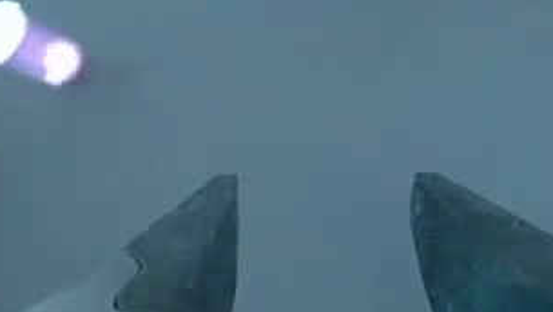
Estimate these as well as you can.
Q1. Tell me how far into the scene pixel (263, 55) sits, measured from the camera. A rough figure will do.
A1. 32 cm.

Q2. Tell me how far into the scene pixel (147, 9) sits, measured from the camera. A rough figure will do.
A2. 35 cm.

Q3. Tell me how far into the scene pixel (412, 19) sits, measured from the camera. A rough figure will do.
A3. 30 cm.

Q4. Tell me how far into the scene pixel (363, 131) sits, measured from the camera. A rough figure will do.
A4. 30 cm.

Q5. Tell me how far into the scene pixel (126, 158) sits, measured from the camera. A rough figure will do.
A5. 34 cm.

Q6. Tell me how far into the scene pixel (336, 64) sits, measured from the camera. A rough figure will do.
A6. 31 cm.

